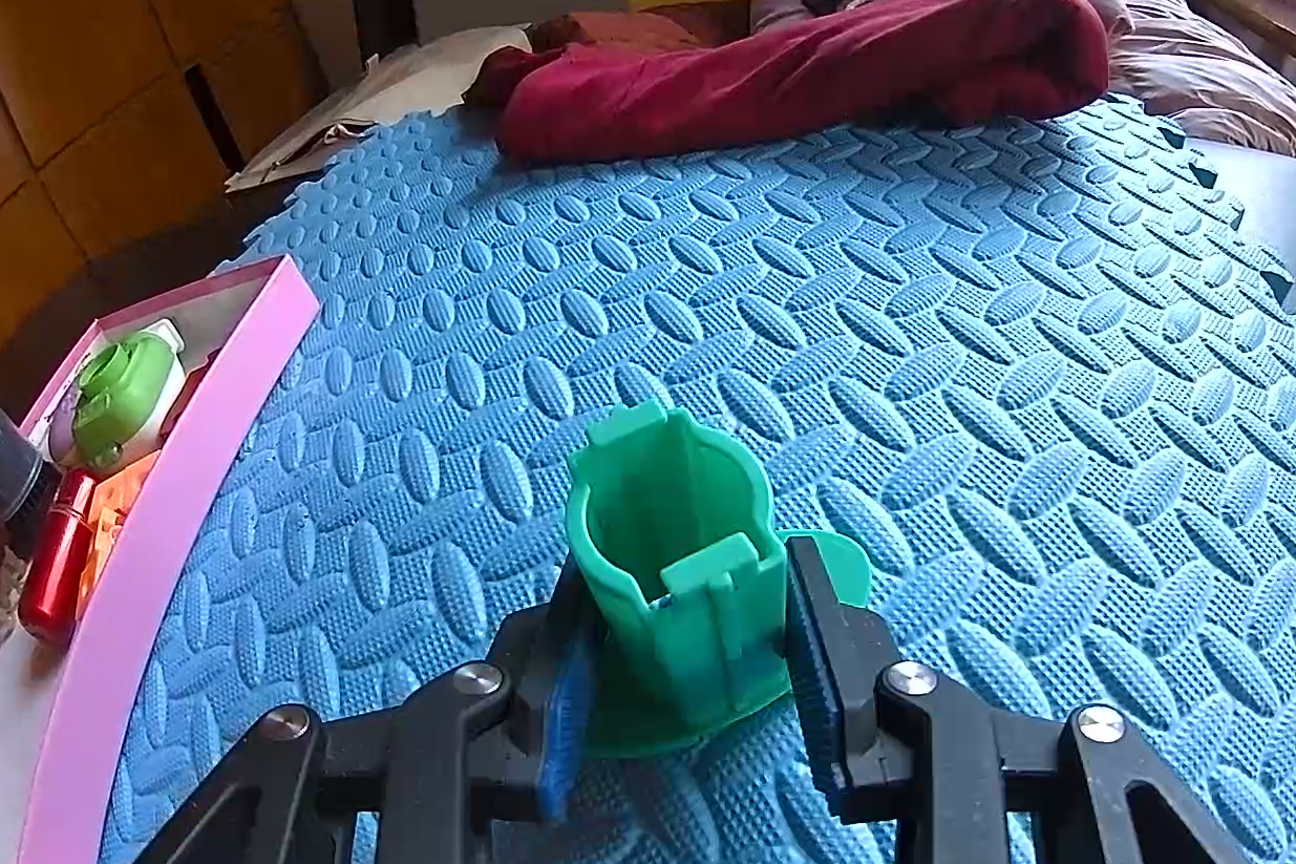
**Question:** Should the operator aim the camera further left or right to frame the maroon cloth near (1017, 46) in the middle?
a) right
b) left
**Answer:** a

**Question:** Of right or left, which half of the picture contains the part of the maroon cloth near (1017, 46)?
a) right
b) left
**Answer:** a

